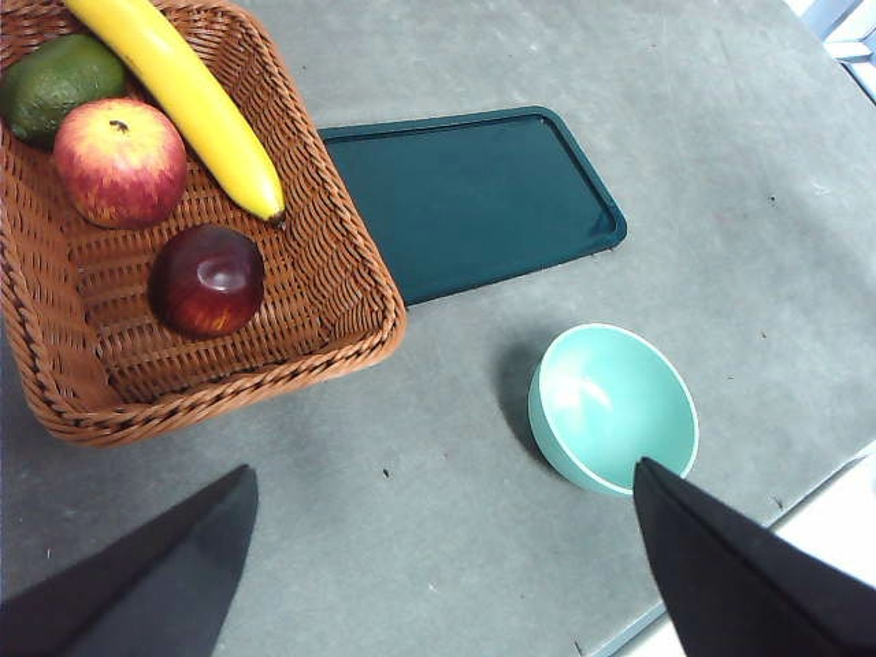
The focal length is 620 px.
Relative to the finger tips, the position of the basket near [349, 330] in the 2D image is higher.
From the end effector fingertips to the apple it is 12 inches.
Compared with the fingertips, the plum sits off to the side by 5 inches left.
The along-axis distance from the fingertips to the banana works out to 12 inches.
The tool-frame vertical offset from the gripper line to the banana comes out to 3 inches up.
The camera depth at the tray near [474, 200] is 21 inches.
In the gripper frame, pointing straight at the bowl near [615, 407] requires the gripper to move down.
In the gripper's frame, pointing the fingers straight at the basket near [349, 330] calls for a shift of 2 inches left and 3 inches down.
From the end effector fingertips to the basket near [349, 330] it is 11 inches.
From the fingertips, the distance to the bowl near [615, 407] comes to 14 inches.
